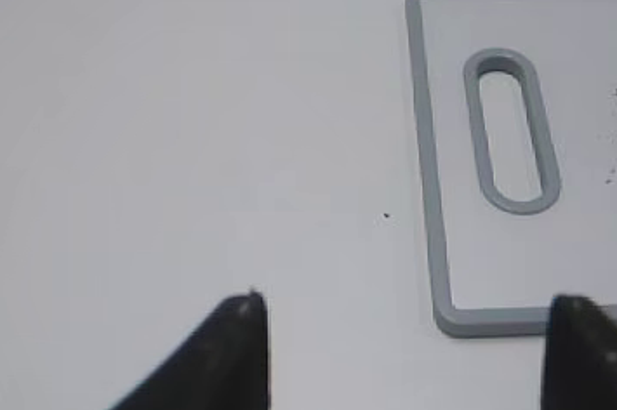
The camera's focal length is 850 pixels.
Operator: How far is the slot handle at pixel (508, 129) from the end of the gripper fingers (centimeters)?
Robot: 33.5 centimeters.
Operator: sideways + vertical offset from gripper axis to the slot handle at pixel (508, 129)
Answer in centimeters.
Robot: 5.8 centimeters right and 8.2 centimeters down.
